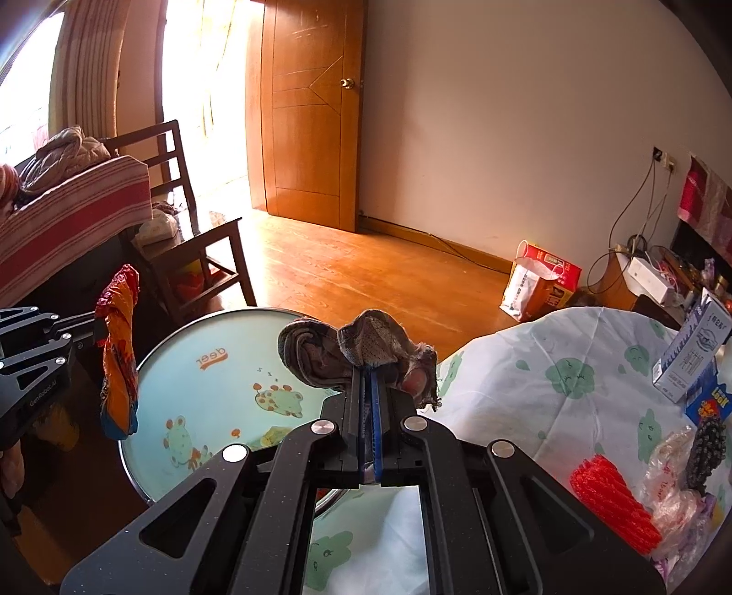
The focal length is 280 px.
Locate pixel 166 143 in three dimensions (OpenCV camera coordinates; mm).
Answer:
(-1097, -877, 1118)

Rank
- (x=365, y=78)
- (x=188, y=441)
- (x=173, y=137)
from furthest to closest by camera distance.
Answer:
(x=365, y=78) → (x=173, y=137) → (x=188, y=441)

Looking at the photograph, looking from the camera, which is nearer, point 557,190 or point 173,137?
point 173,137

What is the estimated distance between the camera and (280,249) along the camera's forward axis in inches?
64.91

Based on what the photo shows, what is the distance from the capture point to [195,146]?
2474 millimetres

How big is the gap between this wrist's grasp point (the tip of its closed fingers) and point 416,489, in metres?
0.095

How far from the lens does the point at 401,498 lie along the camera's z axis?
15.1 centimetres

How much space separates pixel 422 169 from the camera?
1.486 m

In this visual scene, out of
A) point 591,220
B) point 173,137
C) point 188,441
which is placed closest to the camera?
point 188,441

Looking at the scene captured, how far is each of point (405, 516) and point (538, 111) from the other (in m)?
1.617

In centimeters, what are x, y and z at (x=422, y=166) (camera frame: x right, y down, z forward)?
(34.6, -77.0, 148.0)

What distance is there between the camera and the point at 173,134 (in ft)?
2.747

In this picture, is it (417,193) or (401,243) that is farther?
(401,243)

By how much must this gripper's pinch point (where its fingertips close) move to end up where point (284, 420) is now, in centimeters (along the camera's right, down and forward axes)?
(-11.2, 13.6, 24.1)

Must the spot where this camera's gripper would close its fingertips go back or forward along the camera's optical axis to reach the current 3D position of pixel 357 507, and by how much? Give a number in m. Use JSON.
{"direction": "forward", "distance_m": 0.042}

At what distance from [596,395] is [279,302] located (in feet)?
3.997

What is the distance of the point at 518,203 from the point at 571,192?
32.6 cm

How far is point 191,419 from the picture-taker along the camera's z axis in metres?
0.260

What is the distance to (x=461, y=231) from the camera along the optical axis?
5.161ft

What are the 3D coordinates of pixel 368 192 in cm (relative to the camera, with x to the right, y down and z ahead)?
(4.2, -69.9, 173.4)

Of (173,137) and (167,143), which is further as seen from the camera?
(167,143)

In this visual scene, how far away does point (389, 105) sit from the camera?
1.346m

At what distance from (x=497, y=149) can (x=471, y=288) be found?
2.512 feet

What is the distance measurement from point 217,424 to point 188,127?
3385 millimetres

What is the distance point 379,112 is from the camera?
1.397 metres

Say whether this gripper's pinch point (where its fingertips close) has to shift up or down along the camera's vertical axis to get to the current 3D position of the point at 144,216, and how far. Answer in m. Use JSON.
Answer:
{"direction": "up", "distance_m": 0.253}

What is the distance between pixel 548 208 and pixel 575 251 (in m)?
0.294
